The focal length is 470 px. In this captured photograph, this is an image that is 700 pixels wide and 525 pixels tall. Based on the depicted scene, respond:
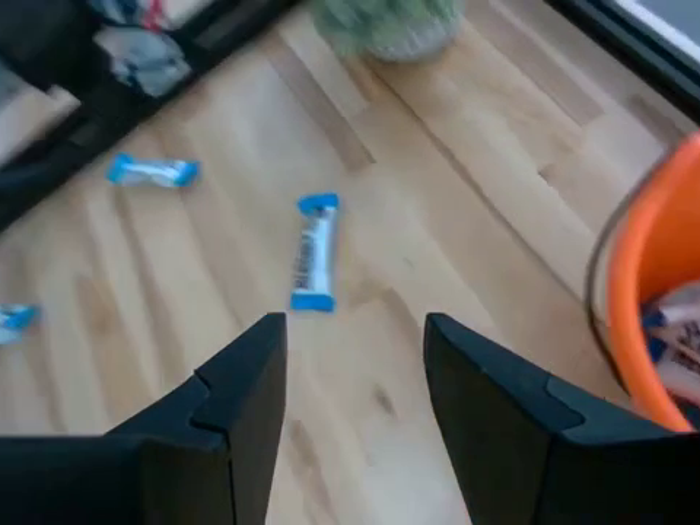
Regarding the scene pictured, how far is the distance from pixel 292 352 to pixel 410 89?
239mm

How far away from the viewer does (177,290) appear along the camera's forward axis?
41.2cm

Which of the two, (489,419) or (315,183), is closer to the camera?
(489,419)

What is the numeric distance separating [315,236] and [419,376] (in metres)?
0.128

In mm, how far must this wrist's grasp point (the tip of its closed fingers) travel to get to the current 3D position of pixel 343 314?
252

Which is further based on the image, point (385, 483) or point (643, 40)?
point (643, 40)

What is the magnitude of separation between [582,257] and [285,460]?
249 millimetres

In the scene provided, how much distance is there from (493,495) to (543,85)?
1.183 feet

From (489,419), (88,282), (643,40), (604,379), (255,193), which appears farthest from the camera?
(88,282)

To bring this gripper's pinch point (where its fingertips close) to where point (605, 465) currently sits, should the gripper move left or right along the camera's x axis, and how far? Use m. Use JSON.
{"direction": "right", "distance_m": 0.024}

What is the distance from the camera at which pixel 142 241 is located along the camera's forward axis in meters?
0.442

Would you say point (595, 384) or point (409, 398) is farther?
point (409, 398)

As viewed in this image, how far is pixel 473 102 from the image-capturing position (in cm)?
38.3

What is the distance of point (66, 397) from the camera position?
1.353 feet

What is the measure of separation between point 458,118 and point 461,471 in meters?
0.337

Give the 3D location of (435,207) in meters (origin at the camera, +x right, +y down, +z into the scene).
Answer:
(0.064, -0.042, 0.365)

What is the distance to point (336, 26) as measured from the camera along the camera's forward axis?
34.3 cm

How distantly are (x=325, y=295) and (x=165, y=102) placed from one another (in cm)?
28.9

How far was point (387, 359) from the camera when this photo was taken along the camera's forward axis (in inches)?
13.41

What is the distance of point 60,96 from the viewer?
0.546 metres

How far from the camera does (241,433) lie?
0.198 feet

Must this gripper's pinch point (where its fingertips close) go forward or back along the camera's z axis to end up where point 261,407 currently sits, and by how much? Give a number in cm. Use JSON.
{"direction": "back", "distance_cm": 3.8}

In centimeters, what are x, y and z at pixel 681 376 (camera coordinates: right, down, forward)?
(17.3, 6.0, 25.7)

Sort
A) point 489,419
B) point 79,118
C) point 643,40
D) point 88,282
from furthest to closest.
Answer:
point 79,118 → point 88,282 → point 643,40 → point 489,419

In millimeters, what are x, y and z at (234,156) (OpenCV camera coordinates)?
(-109, -99, 439)

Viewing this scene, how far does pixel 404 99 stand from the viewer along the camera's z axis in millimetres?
403

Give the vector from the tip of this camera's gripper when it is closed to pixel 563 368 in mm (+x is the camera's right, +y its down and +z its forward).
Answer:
(130, 49, 197)
